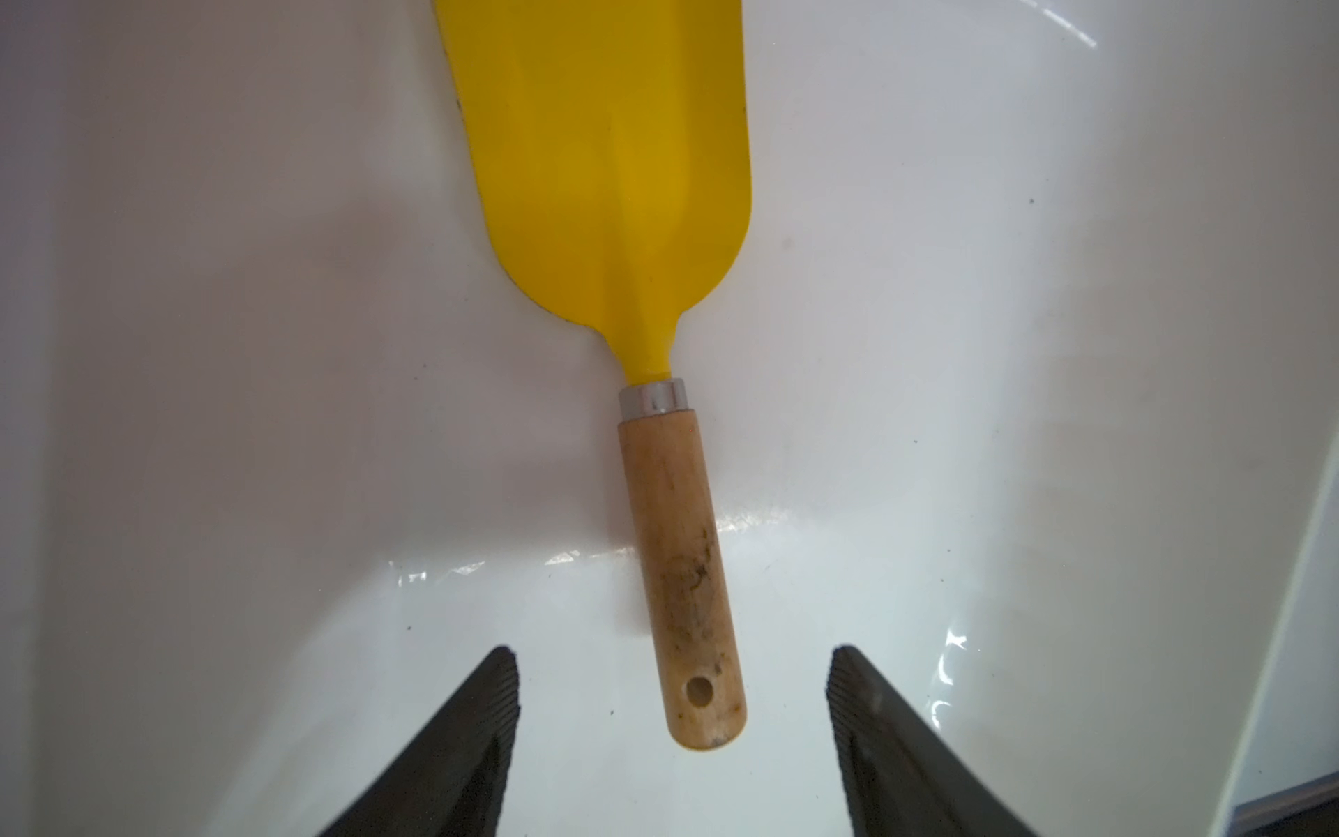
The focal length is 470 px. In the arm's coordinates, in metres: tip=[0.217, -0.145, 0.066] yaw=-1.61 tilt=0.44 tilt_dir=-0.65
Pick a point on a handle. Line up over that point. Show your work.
Handle: pixel (657, 431)
Where the gripper would land: (643, 604)
Error right in the picture ≈ 0.004 m
Error up in the picture ≈ 0.043 m
Picture right, in the arm's axes = (cos(yaw), sin(yaw)) = (cos(-1.61), sin(-1.61)) = (-0.039, -0.999)
Picture up, in the arm's axes = (-sin(yaw), cos(yaw)) = (0.999, -0.039)
Move = error right × picture right + error up × picture up = 0.004 × (-0.039, -0.999) + 0.043 × (0.999, -0.039) = (0.043, -0.006) m
Target = tip + move = (0.217, -0.145) + (0.043, -0.006) = (0.260, -0.151) m
Length of the move = √(0.043² + (-0.006)²) = 0.043 m
Lined up to begin with (within 0.02 m)? 0.043 ≥ 0.02, so no
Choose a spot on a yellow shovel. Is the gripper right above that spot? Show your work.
Yellow shovel: pixel (597, 88)
Where the gripper would land: (643, 604)
Error right in the picture ≈ -0.010 m
Error up in the picture ≈ 0.117 m
Picture right, in the arm's axes = (cos(yaw), sin(yaw)) = (cos(-1.61), sin(-1.61)) = (-0.039, -0.999)
Picture up, in the arm's axes = (-sin(yaw), cos(yaw)) = (0.999, -0.039)
Move = error right × picture right + error up × picture up = -0.010 × (-0.039, -0.999) + 0.117 × (0.999, -0.039) = (0.117, 0.005) m
Target = tip + move = (0.217, -0.145) + (0.117, 0.005) = (0.334, -0.140) m
Length of the move = √(0.117² + 0.005²) = 0.117 m
Lined up (within 0.02 m)? 0.117 ≥ 0.02, so no
